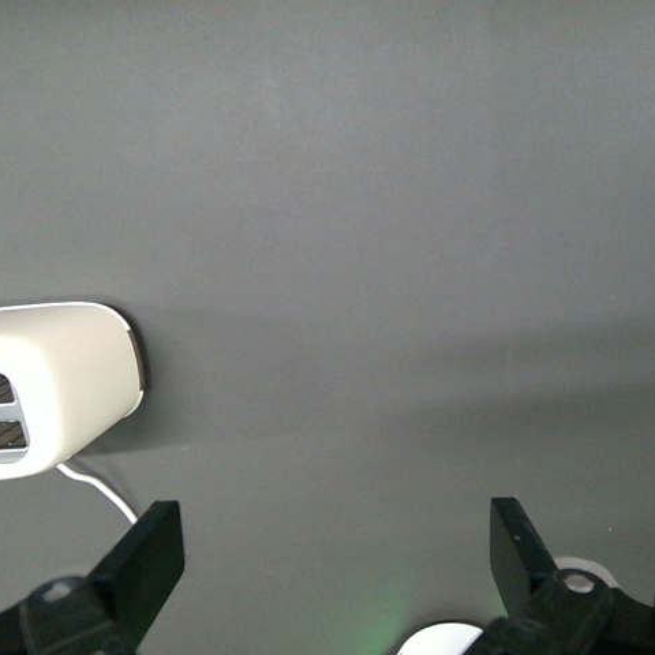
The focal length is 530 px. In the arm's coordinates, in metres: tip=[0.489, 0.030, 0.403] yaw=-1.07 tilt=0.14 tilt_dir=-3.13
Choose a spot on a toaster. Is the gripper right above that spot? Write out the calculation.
Toaster: at (27, 390)
Going straight down, the gripper lands at: (387, 309)
Error right in the picture ≈ -0.296 m
Error up in the picture ≈ -0.040 m
Picture right, in the arm's axes = (cos(yaw), sin(yaw)) = (cos(-1.07), sin(-1.07)) = (0.480, -0.877)
Picture up, in the arm's axes = (-sin(yaw), cos(yaw)) = (0.877, 0.480)
Move = error right * picture right + error up * picture up = -0.296 * (0.480, -0.877) + (-0.040) * (0.877, 0.480) = (-0.177, 0.240) m
Target = tip + move = (0.489, 0.030) + (-0.177, 0.240) = (0.312, 0.270) m
Distance to move = sqrt((-0.177)^2 + 0.240^2) = 0.298 m
Lined up (within 0.02 m)? 0.298 >= 0.02, so no
